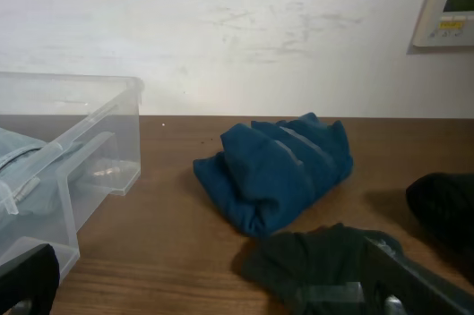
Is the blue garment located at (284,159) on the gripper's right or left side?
From what I can see, right.
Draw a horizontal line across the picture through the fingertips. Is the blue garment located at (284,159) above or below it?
The blue garment located at (284,159) appears above the fingertips in the picture.
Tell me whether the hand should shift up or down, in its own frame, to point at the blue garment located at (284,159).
To aim directly at the blue garment located at (284,159), the end effector must shift, in its own frame, down.
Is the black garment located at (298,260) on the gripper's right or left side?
From what I can see, right.
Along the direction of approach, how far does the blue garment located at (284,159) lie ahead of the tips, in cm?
That'd be 20.4 cm.
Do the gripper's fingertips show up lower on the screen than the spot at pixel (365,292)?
No.
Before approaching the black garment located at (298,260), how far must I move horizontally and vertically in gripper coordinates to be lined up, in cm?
Move 9.1 cm to the right and 12.1 cm down.
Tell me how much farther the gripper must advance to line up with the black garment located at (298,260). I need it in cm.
12.2 cm along the approach axis.
